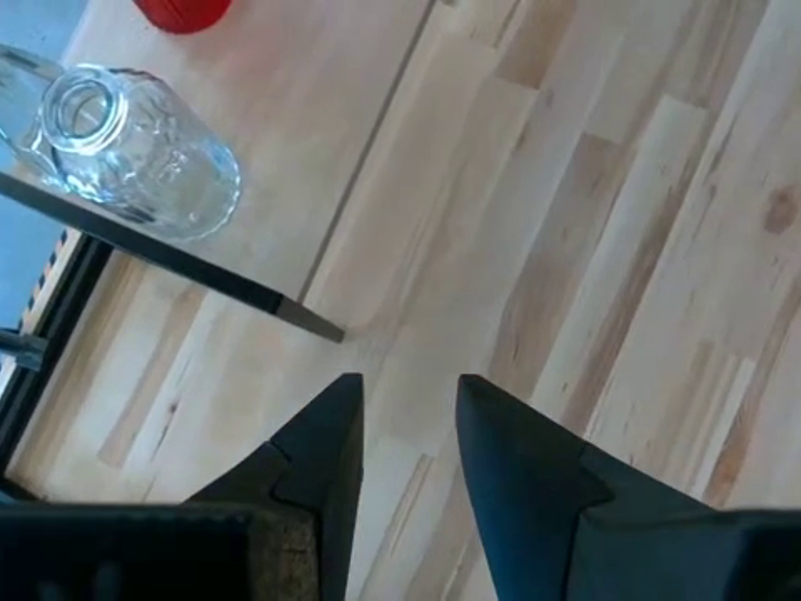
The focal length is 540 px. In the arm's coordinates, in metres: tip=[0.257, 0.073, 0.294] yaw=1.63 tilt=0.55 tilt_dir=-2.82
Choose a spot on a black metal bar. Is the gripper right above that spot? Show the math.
Black metal bar: pixel (139, 244)
Going straight down, the gripper lands at: (446, 403)
Error right in the picture ≈ -0.142 m
Error up in the picture ≈ 0.077 m
Picture right, in the arm's axes = (cos(yaw), sin(yaw)) = (cos(1.63), sin(1.63)) = (-0.059, 0.998)
Picture up, in the arm's axes = (-sin(yaw), cos(yaw)) = (-0.998, -0.059)
Move = error right × picture right + error up × picture up = -0.142 × (-0.059, 0.998) + 0.077 × (-0.998, -0.059) = (-0.068, -0.146) m
Goal = tip + move = (0.257, 0.073) + (-0.068, -0.146) = (0.189, -0.073) m
Length of the move = √((-0.068)² + (-0.146)²) = 0.161 m
Lined up (within 0.02 m)? 0.161 ≥ 0.02, so no
